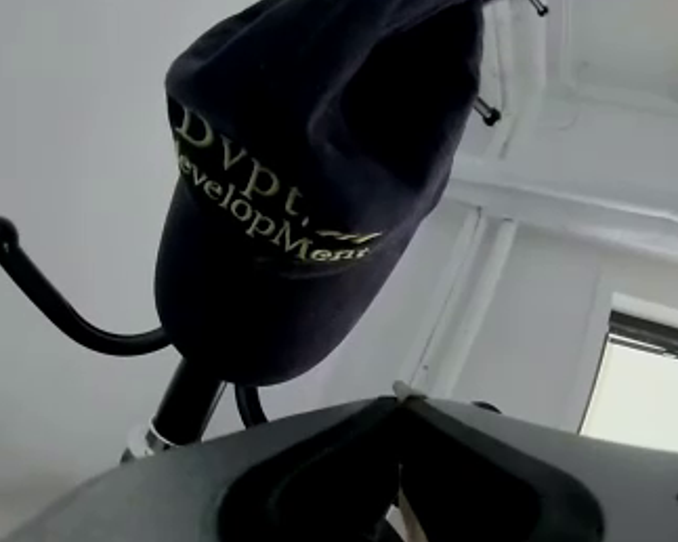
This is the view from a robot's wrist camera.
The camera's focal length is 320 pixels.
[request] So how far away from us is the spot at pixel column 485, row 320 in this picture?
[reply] 58.2 inches
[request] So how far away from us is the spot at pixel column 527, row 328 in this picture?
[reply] 54.9 inches
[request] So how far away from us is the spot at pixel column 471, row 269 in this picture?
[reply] 61.3 inches
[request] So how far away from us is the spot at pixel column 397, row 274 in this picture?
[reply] 65.6 inches
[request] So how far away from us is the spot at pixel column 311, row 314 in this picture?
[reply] 5.6 inches
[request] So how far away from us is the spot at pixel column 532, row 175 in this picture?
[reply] 49.7 inches
